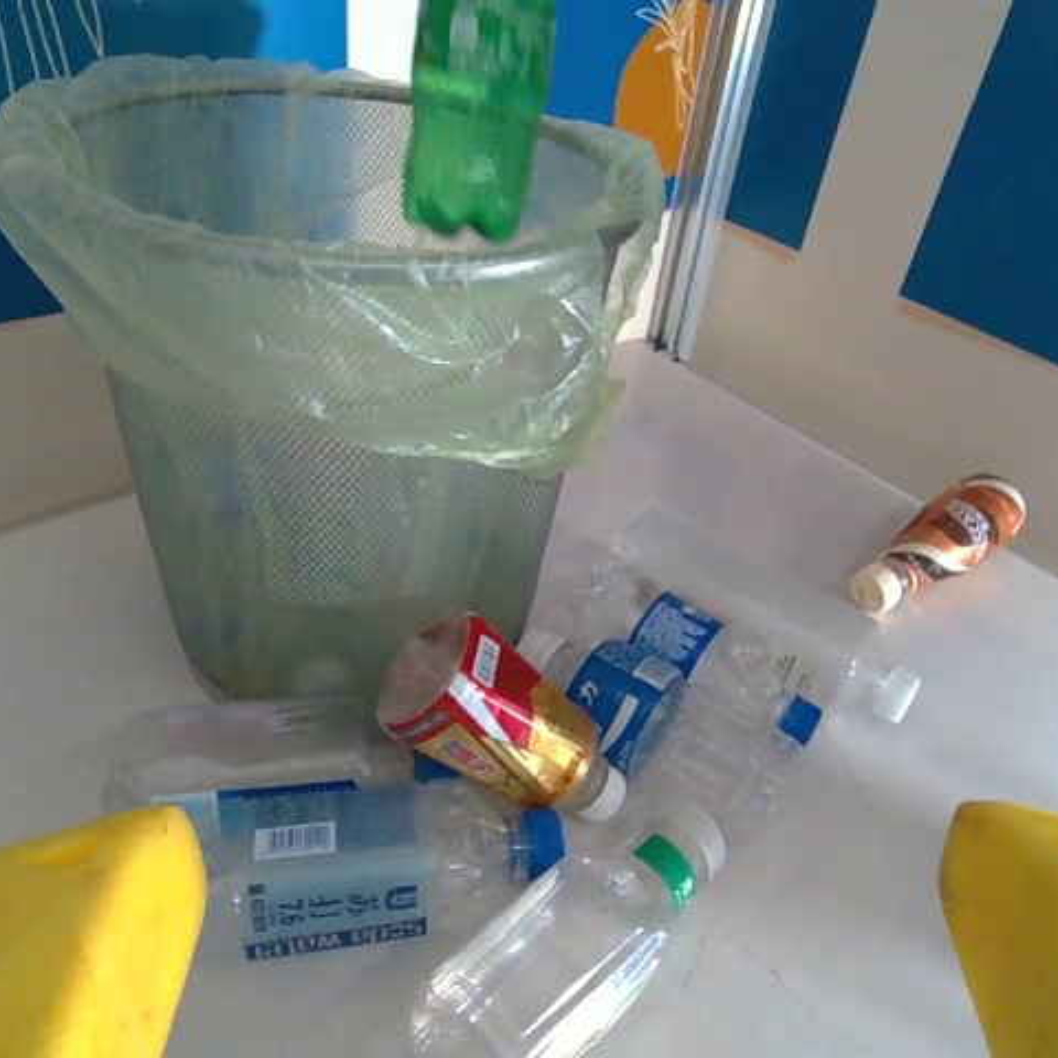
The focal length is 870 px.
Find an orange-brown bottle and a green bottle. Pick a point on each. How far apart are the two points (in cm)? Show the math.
Orange-brown bottle: pixel (975, 519), depth ~ 63.4 cm
Green bottle: pixel (483, 49), depth ~ 35.6 cm
Difference across the image ~ 38.8 cm
Depth difference = 63.4 - 35.6 = 27.8 cm
Total distance = sqrt(difference across the image**2 + depth difference**2) = sqrt(38.8**2 + 27.8**2) = 47.7 cm
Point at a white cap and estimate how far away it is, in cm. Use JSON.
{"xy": [876, 589], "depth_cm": 60.4}
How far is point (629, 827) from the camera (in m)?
0.45
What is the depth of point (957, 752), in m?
0.52
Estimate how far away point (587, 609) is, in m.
0.52
